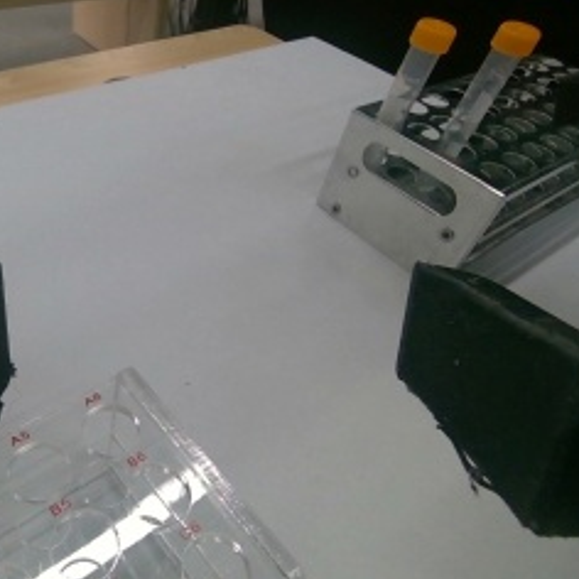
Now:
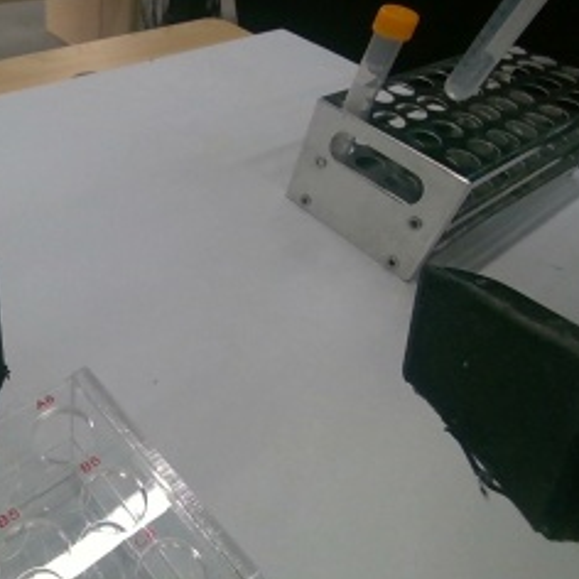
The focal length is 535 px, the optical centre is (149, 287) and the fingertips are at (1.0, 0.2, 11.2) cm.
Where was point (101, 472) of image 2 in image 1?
[146, 467]
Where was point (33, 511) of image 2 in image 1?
[77, 502]
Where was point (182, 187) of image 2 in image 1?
[214, 194]
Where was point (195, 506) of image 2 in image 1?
[237, 503]
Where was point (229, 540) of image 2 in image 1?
[270, 536]
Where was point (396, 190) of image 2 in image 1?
[428, 201]
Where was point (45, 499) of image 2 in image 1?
[85, 491]
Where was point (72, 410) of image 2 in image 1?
[116, 408]
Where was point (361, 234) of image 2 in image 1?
[392, 244]
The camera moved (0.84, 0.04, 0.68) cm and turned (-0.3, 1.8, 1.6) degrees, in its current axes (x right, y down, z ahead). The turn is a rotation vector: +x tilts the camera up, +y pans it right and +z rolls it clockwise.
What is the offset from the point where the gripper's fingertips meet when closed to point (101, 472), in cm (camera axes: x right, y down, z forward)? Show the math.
In image 1: (146, 467)
Lens distortion: small
Corrected for the turn = (146, 467) rotated by (0.3, -1.8, -1.6) degrees = (134, 464)
Shift in x = 134 - 101 = 33 px
Pixels from centre = 134 - 149 = -15 px
Depth = (focal length * move right - pixels from centre * move ahead) / shift = (535 * 0.84 - (-15) * 0.68) / 33 = (449.4 - (-10.2)) / 33 = 459.6 / 33 = 13.9 cm
Right of the camera = (x - centre x) * depth / focal length = (101 - 149) * 13.9 / 535 = -1.2 cm
Down from the camera = (y - centre y) * depth / focal length = (472 - 287) * 13.9 / 535 = 4.8 cm
From the fingertips = (right, down, depth) - fingertips = (-1.2, 4.8, 13.9) - (1.0, 0.2, 11.2) = (-2.2, 4.6, 2.7) cm
If I closed now, would that point be between the fingertips? no
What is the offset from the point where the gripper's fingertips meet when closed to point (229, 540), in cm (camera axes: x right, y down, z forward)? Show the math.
In image 1: (270, 536)
Lens distortion: small
Corrected for the turn = (270, 536) rotated by (0.3, -1.8, -1.6) degrees = (259, 528)
Shift in x = 259 - 229 = 30 px
Pixels from centre = 259 - 149 = 110 px
Depth = (focal length * move right - pixels from centre * move ahead) / shift = (535 * 0.84 - 110 * 0.68) / 30 = (449.4 - 74.8) / 30 = 374.6 / 30 = 12.5 cm
Right of the camera = (x - centre x) * depth / focal length = (229 - 149) * 12.5 / 535 = 1.9 cm
Down from the camera = (y - centre y) * depth / focal length = (540 - 287) * 12.5 / 535 = 5.9 cm
From the fingertips = (right, down, depth) - fingertips = (1.9, 5.9, 12.5) - (1.0, 0.2, 11.2) = (0.9, 5.7, 1.3) cm
If I closed now, would that point be between the fingertips? no
